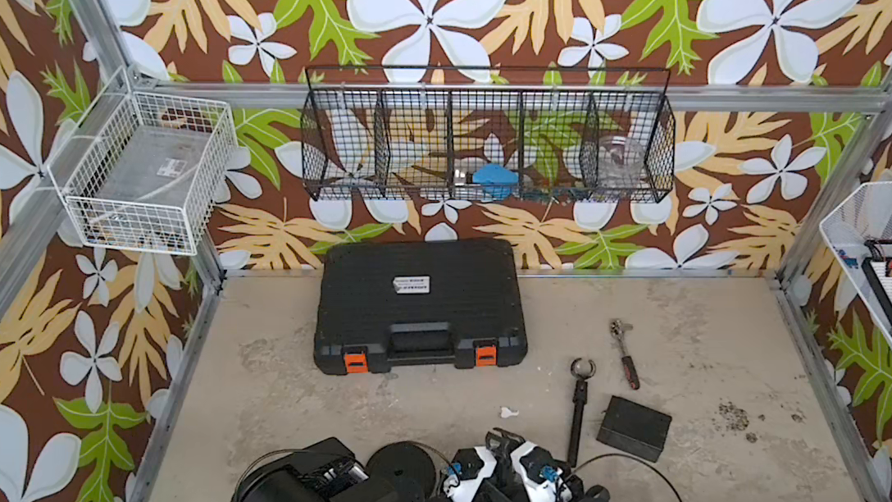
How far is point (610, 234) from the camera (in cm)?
120.5
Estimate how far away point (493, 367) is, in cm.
107.4
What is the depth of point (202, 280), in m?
1.248
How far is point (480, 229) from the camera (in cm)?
118.7
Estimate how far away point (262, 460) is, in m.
0.537
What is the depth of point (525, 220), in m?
1.171
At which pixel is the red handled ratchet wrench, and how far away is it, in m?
(616, 326), 1.120 m
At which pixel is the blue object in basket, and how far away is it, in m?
(498, 181), 0.965 m
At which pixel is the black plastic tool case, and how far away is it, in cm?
(381, 303), 108.7 cm
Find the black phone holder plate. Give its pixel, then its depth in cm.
(637, 430), 96.0 cm
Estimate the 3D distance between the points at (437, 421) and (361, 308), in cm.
24.6
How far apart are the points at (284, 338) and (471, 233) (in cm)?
41.4
